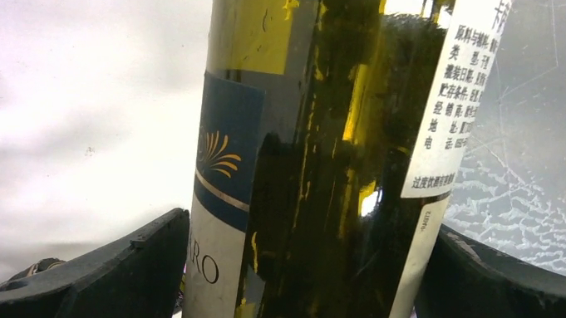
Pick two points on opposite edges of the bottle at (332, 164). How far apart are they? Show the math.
Real size ≈ 6.3 cm
Opposite edges: (197, 151), (454, 177)
Size in pixels = √((454 - 197)² + (177 - 151)²) = 258 px
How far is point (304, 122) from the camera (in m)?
0.07
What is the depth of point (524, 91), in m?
0.34
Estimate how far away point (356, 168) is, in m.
0.07
